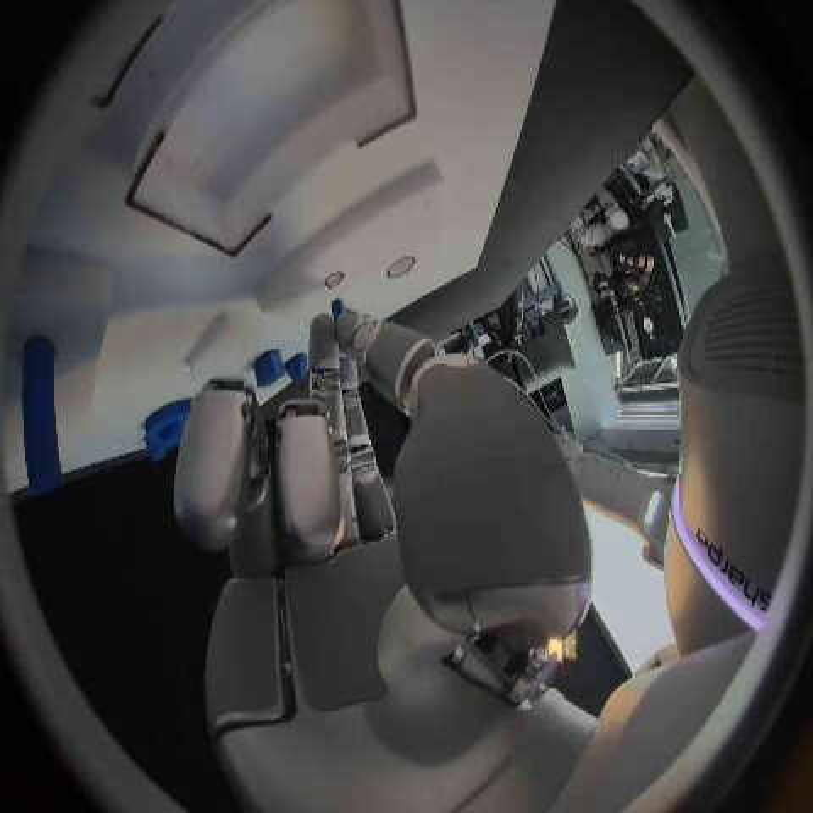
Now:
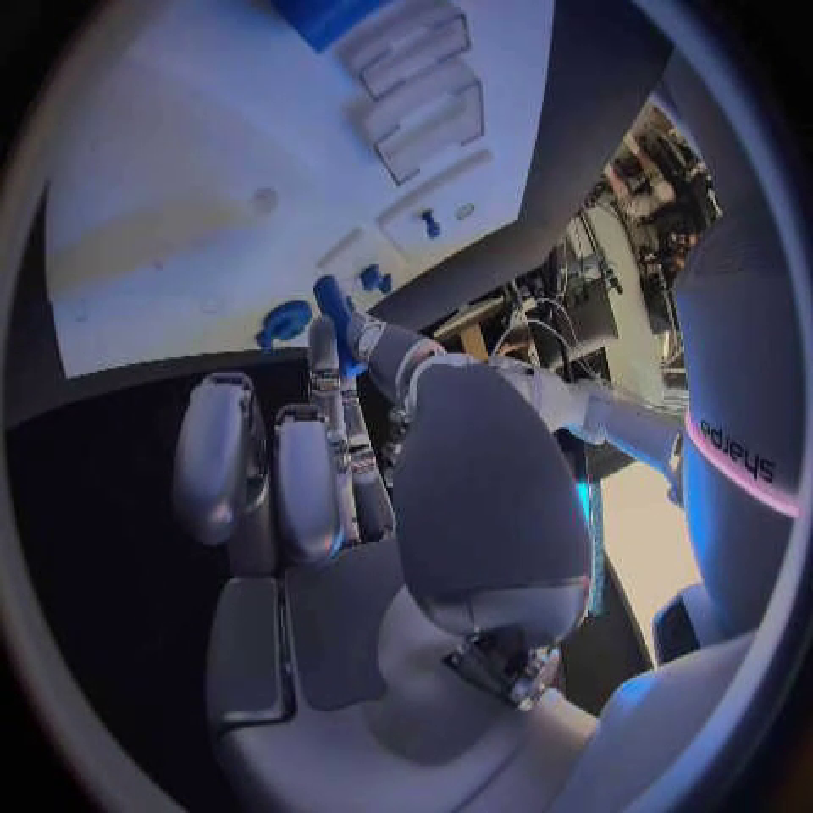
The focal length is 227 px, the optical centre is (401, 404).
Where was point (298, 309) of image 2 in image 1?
[183, 410]
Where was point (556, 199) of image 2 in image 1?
[525, 239]
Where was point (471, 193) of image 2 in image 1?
[408, 239]
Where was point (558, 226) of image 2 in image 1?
[520, 269]
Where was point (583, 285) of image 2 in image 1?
[539, 317]
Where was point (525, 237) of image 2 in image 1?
[484, 284]
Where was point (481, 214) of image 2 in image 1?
[426, 265]
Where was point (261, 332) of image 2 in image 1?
[150, 433]
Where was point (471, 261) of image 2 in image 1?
[418, 316]
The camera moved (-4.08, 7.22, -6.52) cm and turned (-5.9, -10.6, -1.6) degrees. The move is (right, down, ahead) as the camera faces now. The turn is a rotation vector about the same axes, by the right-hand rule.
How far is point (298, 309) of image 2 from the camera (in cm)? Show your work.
Same point in image 1: (183, 410)
Lens distortion: too large to triangulate
Depth by eye ≈ 24.0 cm
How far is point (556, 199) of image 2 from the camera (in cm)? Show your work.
Same point in image 1: (525, 239)
Lens distortion: too large to triangulate
Depth by eye ≈ 24.3 cm
